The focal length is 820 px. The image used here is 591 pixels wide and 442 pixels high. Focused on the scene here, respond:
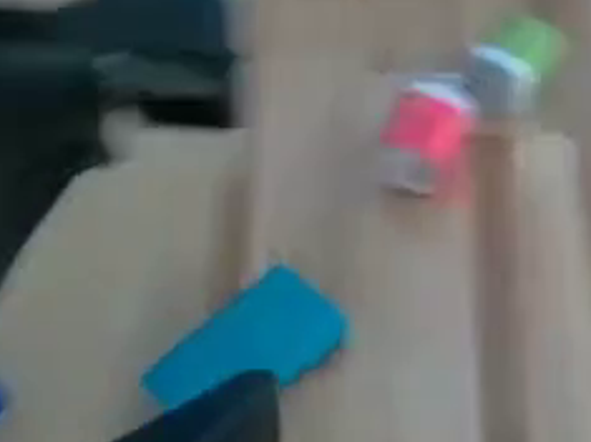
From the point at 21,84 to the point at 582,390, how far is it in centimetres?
19.5

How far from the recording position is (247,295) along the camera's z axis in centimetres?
29.5

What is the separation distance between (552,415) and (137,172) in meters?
0.197

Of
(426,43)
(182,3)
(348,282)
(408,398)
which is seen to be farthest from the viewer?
(426,43)

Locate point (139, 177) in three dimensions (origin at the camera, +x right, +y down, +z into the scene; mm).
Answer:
(-61, -18, 359)

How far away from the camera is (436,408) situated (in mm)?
275

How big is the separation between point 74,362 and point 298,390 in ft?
0.266

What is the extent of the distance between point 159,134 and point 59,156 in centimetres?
15.5

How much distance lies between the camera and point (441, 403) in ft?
0.905

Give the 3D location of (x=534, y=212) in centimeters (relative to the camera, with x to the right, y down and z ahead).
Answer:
(9.6, -0.4, 31.8)

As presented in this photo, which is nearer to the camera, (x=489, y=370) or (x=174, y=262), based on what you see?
(x=489, y=370)

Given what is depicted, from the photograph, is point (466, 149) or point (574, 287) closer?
point (574, 287)

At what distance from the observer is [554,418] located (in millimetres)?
265

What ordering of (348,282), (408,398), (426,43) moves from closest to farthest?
1. (408,398)
2. (348,282)
3. (426,43)

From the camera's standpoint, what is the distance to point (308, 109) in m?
0.369

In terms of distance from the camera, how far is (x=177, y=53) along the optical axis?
0.189m

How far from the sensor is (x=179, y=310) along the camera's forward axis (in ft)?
1.037

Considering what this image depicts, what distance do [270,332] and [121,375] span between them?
56 mm

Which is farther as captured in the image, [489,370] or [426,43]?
[426,43]

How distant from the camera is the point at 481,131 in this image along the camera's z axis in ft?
1.139

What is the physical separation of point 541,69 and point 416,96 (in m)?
0.070

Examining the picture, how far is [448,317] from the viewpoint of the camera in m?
0.296

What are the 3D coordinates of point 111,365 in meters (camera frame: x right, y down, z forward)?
(-0.062, 0.051, 0.306)
